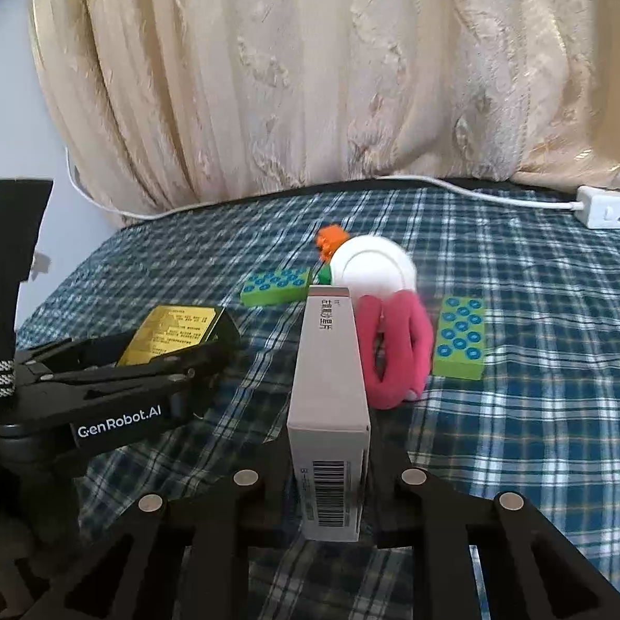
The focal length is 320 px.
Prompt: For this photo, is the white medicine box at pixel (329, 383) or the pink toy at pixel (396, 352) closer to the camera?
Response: the white medicine box

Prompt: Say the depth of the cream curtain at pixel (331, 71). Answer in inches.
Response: 13.3 in

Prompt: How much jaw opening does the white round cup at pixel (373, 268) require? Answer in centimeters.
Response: 5.2 cm

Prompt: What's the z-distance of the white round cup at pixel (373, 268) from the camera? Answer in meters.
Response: 0.198 m

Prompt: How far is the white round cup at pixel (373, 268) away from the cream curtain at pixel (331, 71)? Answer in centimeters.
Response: 35.6 cm

